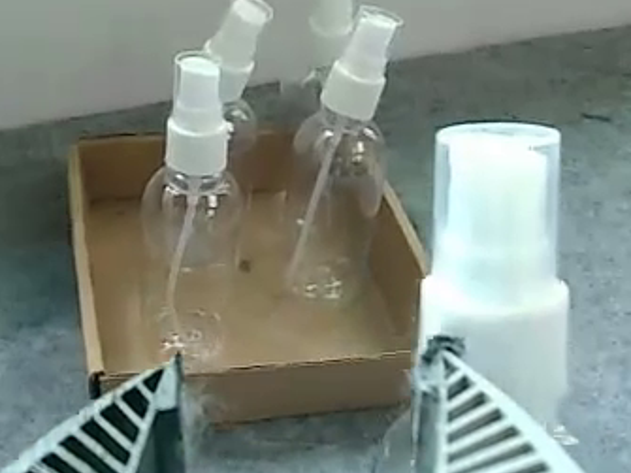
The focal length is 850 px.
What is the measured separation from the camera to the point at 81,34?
0.476m

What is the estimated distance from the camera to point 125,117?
0.511 metres

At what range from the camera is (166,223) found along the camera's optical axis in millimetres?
331

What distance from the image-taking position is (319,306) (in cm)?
41.1

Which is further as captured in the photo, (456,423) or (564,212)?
(564,212)

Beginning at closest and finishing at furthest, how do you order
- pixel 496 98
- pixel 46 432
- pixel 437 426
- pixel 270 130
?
pixel 437 426
pixel 46 432
pixel 270 130
pixel 496 98

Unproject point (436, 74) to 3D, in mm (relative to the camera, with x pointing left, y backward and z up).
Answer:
(-79, -578, 107)

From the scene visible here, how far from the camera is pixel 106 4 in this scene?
471mm

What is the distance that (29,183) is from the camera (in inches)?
17.87

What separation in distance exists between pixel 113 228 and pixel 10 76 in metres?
0.118

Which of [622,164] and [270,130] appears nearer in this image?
[270,130]

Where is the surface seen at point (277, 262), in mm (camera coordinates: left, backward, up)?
(19, -429, -13)

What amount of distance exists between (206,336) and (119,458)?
282mm

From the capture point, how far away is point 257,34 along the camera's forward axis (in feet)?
1.111

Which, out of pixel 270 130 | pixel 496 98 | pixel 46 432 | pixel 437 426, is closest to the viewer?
pixel 437 426

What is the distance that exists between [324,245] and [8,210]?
17.0cm

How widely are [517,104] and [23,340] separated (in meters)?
0.346

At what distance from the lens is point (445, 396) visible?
115 millimetres

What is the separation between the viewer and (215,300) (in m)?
0.376

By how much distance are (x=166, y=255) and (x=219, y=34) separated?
91mm

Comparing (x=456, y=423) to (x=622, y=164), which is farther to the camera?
(x=622, y=164)

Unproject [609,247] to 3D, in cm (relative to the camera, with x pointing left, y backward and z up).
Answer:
(-15.4, -46.8, -0.6)
